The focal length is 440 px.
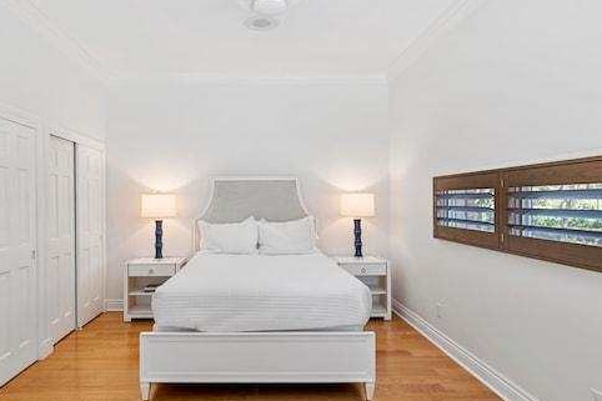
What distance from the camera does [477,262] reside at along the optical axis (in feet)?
10.1

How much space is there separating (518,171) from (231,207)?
297 centimetres

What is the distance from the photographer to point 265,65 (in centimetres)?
452

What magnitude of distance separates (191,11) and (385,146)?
2601 millimetres

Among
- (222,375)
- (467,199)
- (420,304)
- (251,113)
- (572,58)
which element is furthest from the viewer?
(251,113)

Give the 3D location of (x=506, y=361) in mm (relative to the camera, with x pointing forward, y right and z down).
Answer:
(2731, 1264, 994)

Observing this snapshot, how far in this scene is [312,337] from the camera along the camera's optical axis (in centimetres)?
268

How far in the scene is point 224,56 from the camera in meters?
4.24

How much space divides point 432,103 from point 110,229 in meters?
3.57

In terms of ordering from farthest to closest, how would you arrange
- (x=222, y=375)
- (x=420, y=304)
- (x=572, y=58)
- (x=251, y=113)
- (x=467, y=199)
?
(x=251, y=113) → (x=420, y=304) → (x=467, y=199) → (x=222, y=375) → (x=572, y=58)

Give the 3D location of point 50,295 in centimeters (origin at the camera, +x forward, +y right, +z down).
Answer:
(354, -206, 78)

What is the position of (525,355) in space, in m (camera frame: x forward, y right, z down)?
(2.56, 1.29, 0.89)

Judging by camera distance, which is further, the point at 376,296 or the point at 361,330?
the point at 376,296

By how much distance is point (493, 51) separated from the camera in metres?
2.84

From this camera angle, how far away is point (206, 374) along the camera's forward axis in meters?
2.66

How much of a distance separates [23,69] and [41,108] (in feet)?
1.11

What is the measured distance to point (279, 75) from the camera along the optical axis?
15.9 feet

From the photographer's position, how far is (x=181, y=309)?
105 inches

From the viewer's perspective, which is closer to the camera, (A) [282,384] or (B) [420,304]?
(A) [282,384]

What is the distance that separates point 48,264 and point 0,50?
63.4 inches

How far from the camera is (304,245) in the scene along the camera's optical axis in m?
4.48

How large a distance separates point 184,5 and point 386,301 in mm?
3294

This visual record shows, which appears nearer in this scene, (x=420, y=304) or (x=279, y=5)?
(x=279, y=5)
